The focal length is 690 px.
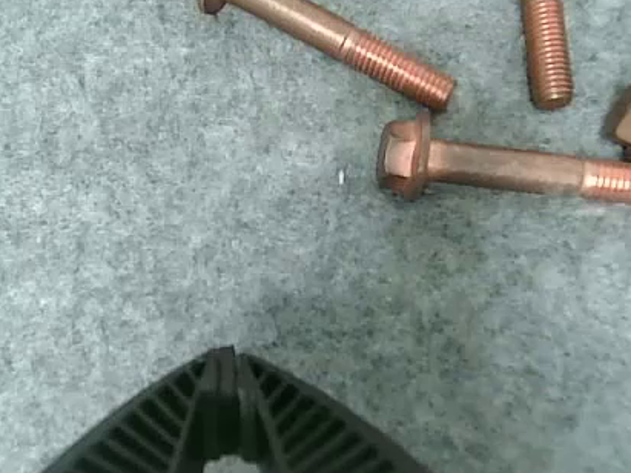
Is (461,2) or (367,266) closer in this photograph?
(367,266)

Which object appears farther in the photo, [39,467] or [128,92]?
[128,92]

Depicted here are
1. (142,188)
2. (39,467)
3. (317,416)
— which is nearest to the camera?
(317,416)

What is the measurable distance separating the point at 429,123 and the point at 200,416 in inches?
3.41

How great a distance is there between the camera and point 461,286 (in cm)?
16.5

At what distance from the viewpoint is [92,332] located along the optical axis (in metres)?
0.161

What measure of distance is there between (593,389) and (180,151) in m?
0.112

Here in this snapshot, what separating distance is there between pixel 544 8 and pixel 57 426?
15.4 centimetres

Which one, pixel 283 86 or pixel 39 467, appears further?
pixel 283 86

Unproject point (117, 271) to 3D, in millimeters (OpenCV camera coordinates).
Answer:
(-48, 8, 166)

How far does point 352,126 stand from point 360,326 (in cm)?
5.1

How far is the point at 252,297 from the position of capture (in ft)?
0.537

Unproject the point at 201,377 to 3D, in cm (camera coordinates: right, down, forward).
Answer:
(-2.0, 2.5, 12.0)

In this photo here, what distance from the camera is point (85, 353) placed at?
0.159 m

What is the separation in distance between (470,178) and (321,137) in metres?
0.039

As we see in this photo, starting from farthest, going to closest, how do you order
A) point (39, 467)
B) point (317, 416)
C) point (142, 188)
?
point (142, 188)
point (39, 467)
point (317, 416)

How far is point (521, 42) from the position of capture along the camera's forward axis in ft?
0.604

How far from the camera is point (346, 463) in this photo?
0.096 meters

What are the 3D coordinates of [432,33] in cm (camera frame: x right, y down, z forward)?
(3.1, -5.3, 18.5)

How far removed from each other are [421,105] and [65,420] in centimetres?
11.5

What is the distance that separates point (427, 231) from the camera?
169 millimetres

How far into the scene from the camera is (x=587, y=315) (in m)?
0.163

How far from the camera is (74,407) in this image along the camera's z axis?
0.155m
